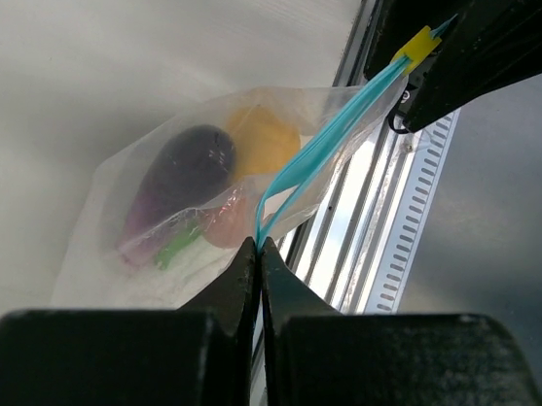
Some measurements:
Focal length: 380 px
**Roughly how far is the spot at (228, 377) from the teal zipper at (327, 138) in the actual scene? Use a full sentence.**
The straight-line distance between the spot at (228, 377) and the teal zipper at (327, 138) is 11.0 cm.

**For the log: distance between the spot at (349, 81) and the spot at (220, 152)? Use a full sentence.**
The straight-line distance between the spot at (349, 81) and the spot at (220, 152) is 16.3 cm.

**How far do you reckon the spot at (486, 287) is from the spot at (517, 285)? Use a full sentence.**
The estimated distance from the spot at (517, 285) to the spot at (486, 287) is 4.9 cm.

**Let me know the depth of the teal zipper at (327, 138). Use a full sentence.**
The range from the camera to the teal zipper at (327, 138) is 14.7 cm.

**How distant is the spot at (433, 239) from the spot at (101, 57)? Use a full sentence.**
As the crow flies, the spot at (101, 57) to the spot at (433, 239) is 38.2 cm.

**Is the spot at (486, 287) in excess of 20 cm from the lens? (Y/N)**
Y

